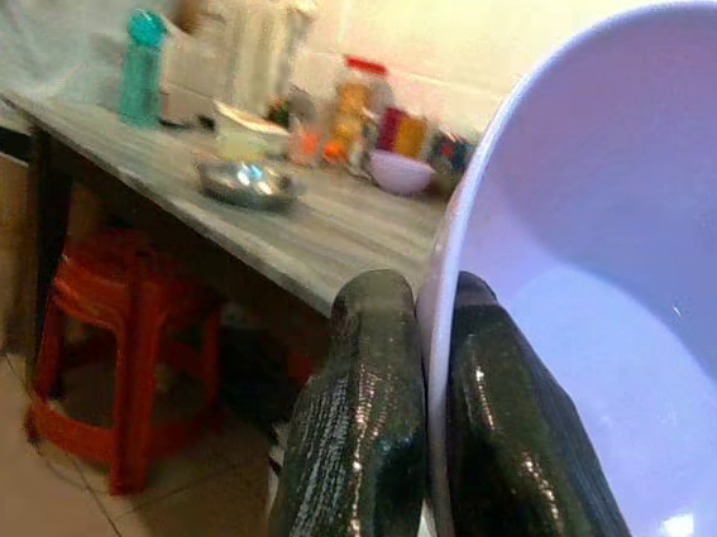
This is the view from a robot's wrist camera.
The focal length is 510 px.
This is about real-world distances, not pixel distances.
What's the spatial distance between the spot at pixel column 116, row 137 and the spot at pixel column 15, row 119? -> 33.9 centimeters.
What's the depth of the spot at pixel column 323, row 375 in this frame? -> 6.6 centimeters.
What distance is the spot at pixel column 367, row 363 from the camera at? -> 6.4 centimeters.
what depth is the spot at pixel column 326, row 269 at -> 54.1 centimeters.
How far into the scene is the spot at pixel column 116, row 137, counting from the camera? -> 90.1 centimeters.
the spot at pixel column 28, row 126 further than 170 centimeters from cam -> No.
